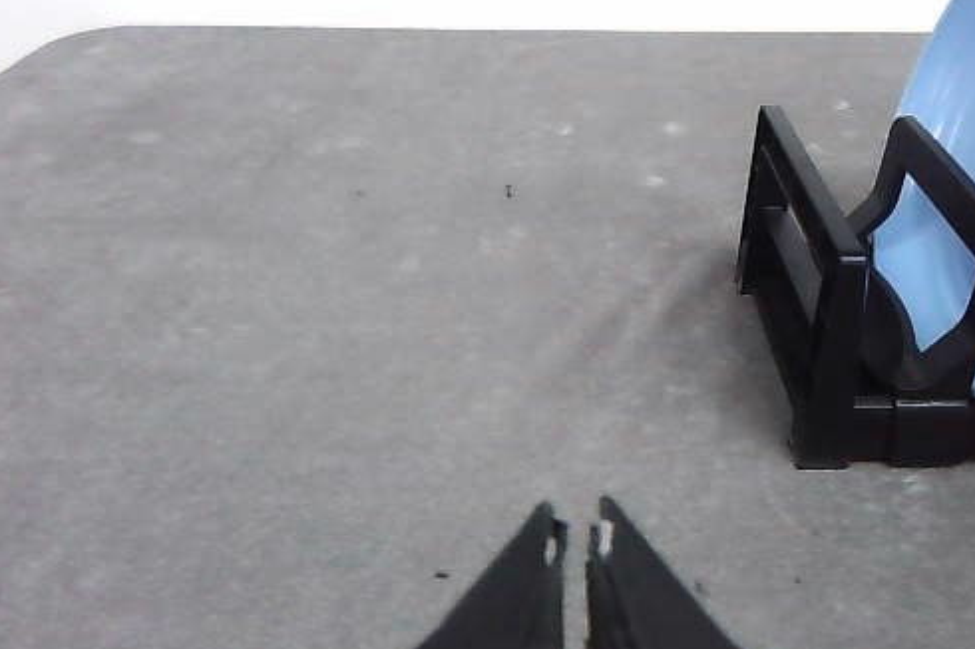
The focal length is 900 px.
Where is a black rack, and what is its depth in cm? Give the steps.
Position in the image: (876, 397)
Edge pixels: (962, 170), (962, 460)
Apparent size = 460 - 170 = 290 px
Real size: about 9.6 cm
Distance = focal length * real size / apparent size = 900 * 9.6 / 290 = 29.8 cm
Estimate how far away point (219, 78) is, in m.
0.616
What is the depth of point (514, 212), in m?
0.453
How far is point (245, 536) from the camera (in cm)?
27.1
